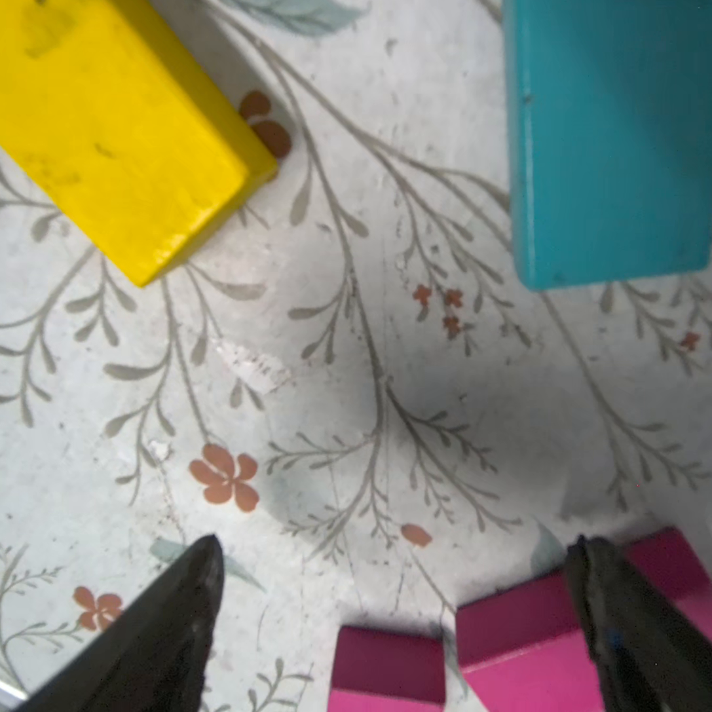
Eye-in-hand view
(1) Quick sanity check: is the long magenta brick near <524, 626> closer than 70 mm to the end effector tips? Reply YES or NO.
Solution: YES.
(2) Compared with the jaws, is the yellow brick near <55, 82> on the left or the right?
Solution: Left.
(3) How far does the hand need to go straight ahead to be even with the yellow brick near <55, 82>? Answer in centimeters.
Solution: 0.9 cm.
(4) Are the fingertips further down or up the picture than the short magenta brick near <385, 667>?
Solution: Up.
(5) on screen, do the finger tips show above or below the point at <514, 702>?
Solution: Above.
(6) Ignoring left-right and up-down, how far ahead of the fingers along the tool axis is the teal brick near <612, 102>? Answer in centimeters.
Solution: 0.5 cm.
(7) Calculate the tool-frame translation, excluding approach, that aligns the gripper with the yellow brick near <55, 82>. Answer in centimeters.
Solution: Left by 5.3 cm and up by 8.7 cm.
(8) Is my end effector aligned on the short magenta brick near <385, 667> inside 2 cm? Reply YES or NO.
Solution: NO.
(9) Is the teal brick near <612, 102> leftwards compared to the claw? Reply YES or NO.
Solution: NO.
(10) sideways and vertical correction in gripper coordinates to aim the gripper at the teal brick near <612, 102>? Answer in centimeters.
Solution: Right by 2.8 cm and up by 8.5 cm.
